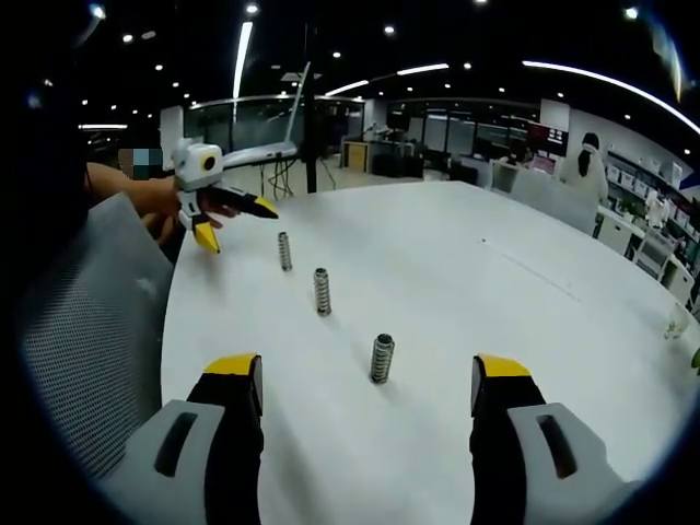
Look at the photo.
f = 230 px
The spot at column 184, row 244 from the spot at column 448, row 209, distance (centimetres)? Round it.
about 71 cm
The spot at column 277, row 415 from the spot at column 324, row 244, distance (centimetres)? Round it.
about 31 cm
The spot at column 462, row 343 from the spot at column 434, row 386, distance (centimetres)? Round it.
about 7 cm
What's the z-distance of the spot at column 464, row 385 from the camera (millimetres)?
about 176 mm
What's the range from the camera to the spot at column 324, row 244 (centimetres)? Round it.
about 42 cm
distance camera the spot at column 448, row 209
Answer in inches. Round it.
about 25 in
